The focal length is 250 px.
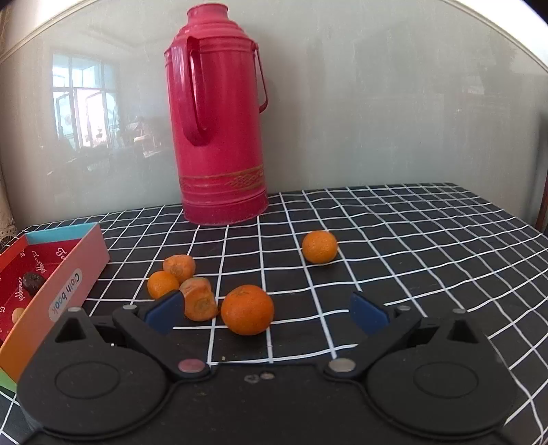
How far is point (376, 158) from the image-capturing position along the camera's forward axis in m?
0.50

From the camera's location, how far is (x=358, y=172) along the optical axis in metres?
0.51

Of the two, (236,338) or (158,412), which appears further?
(236,338)

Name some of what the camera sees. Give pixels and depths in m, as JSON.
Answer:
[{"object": "bench", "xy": [394, 218], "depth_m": 0.359}, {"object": "tall red thermos", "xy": [220, 116], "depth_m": 0.314}, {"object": "smaller orange", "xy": [319, 246], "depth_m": 0.259}]

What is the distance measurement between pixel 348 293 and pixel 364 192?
0.30m

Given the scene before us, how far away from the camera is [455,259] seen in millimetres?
248

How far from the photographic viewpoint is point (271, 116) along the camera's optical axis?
0.45 metres

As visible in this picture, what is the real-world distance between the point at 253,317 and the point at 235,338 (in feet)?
0.10

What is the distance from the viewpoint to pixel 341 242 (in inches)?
12.18

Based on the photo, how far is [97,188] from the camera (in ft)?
1.55

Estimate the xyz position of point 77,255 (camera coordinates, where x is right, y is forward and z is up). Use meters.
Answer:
(-0.207, 0.220, -0.026)

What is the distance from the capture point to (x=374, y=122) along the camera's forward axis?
1.534 ft

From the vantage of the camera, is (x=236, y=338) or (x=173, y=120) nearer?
(x=236, y=338)

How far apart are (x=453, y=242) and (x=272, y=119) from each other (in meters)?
0.38

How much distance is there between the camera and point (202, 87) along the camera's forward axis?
0.29 meters

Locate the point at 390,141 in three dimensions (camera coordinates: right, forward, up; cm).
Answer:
(26.8, 48.6, 19.9)

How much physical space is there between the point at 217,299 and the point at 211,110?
0.24 m

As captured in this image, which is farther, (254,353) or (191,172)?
(191,172)
